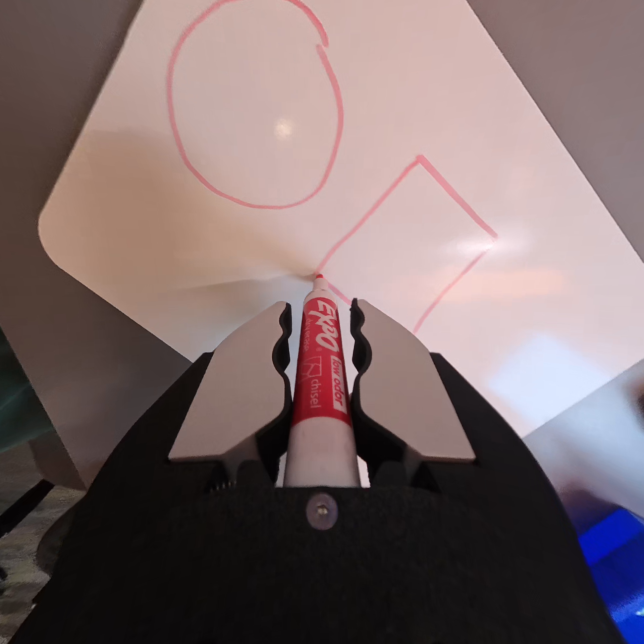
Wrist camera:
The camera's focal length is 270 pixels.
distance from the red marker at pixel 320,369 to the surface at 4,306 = 21.9 cm
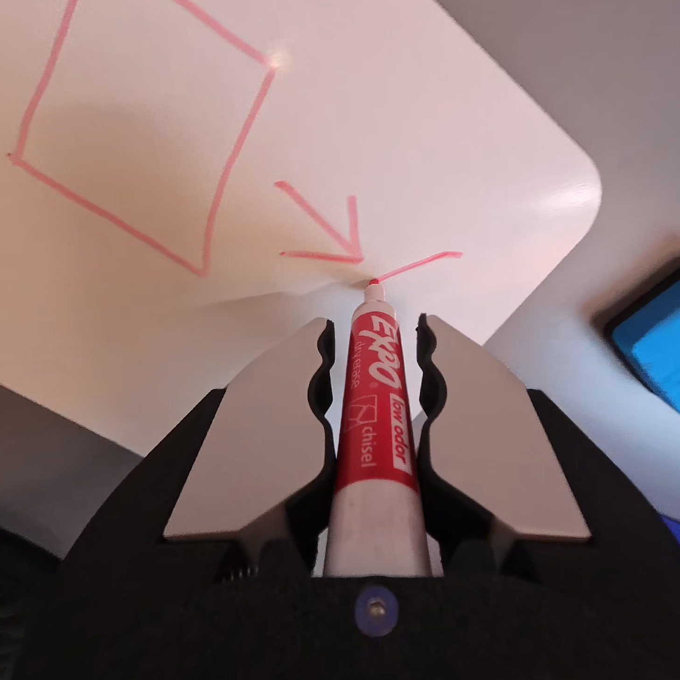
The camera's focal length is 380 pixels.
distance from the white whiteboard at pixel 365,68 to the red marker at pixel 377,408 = 12.0 cm
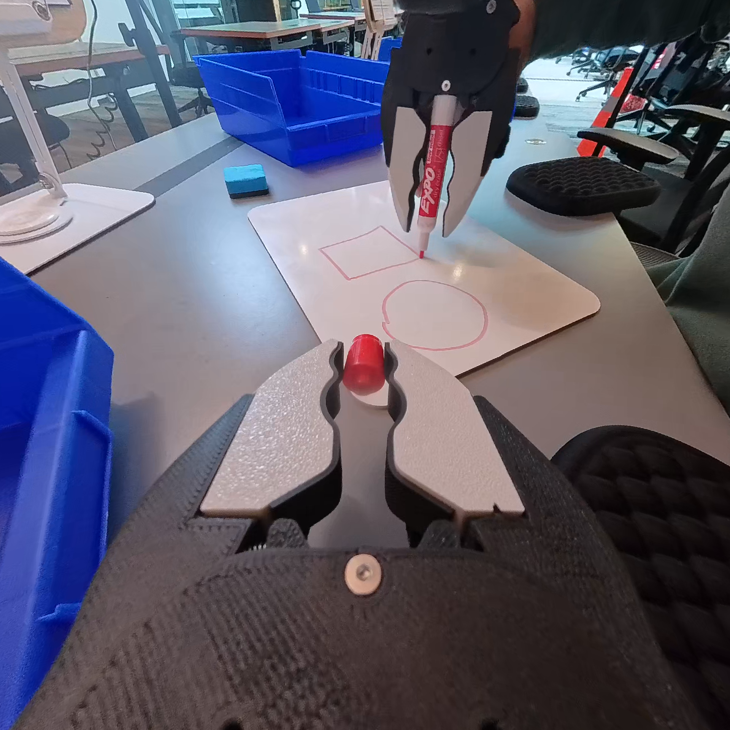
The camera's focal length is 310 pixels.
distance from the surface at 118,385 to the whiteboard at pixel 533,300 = 32.0 cm
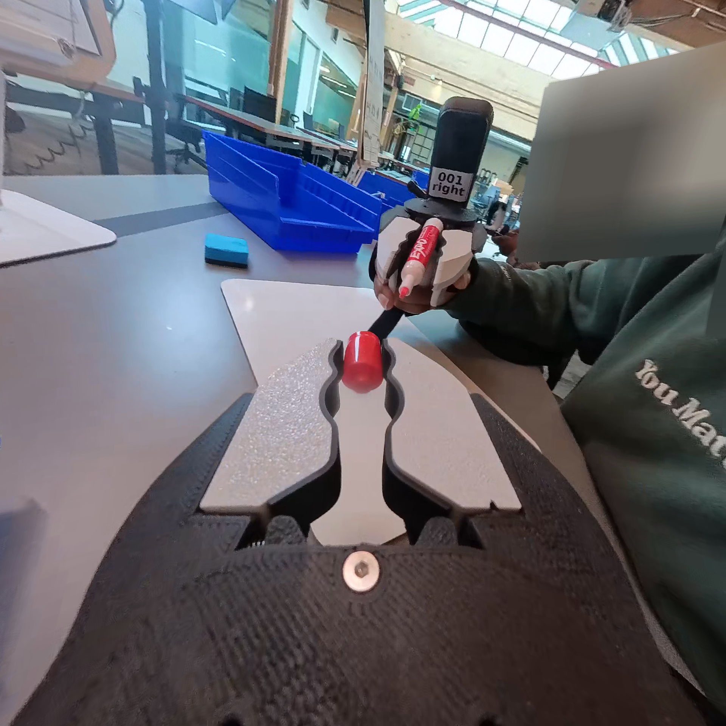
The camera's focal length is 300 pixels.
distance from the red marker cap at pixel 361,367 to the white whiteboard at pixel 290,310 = 24.5 cm
